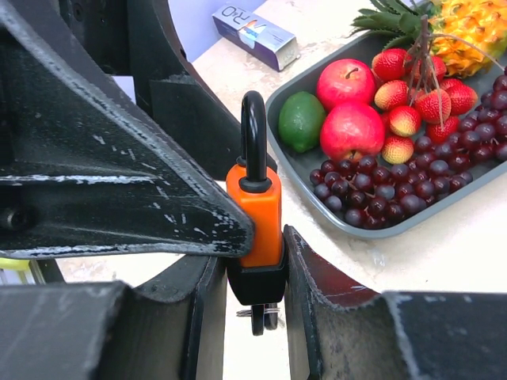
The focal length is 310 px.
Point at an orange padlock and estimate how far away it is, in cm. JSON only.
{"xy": [255, 209], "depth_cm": 10.0}
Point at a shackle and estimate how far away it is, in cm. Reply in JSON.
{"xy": [253, 134], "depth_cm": 9.5}
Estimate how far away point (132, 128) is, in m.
0.084
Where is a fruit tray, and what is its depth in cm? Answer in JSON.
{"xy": [380, 233], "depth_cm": 31.5}
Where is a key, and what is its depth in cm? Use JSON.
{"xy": [261, 317], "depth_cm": 13.2}
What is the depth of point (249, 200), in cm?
9.9
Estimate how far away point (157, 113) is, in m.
0.161
